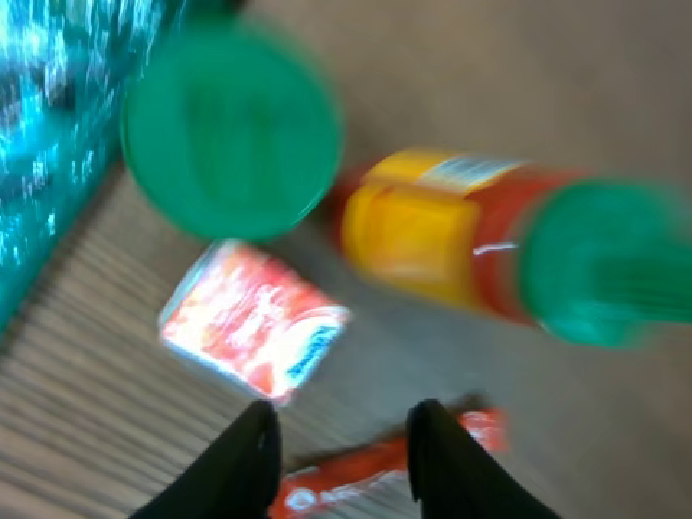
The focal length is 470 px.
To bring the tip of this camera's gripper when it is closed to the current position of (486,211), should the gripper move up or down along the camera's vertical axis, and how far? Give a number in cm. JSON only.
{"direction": "up", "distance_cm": 4.7}

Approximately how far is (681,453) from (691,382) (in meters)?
0.061

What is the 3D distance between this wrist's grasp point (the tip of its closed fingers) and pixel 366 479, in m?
0.185

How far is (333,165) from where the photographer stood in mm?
153

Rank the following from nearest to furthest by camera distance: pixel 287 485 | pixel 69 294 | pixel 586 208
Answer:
pixel 586 208 < pixel 69 294 < pixel 287 485

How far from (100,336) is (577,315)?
202mm

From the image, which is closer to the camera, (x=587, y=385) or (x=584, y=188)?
(x=584, y=188)

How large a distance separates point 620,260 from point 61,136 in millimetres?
201

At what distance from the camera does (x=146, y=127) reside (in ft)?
0.439

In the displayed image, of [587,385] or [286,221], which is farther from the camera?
[587,385]

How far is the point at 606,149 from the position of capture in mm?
295

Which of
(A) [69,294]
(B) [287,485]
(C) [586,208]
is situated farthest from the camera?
(B) [287,485]

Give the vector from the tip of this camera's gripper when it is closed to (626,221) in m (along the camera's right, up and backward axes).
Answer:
(0.063, 0.042, -0.008)

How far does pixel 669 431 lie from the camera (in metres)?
0.362

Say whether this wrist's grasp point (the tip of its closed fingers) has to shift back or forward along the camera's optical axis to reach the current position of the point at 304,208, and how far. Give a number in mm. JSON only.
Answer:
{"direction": "forward", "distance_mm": 57}

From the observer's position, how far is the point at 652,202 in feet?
0.362

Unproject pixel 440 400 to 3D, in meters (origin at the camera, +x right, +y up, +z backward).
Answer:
(0.058, -0.086, -0.285)

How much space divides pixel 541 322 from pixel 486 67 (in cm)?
19.1

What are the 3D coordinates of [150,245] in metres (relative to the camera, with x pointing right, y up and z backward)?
(-0.091, 0.006, -0.218)

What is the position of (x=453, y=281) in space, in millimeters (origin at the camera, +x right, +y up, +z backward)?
(32, -7, -138)

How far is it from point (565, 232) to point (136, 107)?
0.388 ft

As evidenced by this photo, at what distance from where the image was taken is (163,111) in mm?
135

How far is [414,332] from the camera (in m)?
0.271

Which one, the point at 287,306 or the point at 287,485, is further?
the point at 287,485

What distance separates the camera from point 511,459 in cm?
31.2

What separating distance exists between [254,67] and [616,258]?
0.364 ft

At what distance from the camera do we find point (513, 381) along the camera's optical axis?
0.302 m
